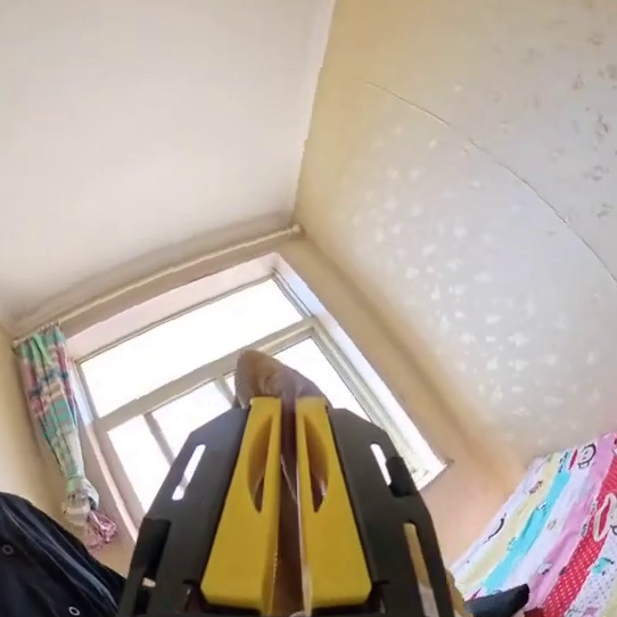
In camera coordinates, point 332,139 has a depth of 2.583 m.
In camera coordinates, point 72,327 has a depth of 2.422 m.
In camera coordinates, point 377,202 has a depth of 2.469 m.
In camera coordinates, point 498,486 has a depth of 2.022 m.
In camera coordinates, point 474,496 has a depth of 1.961 m.
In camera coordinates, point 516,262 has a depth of 1.703 m.
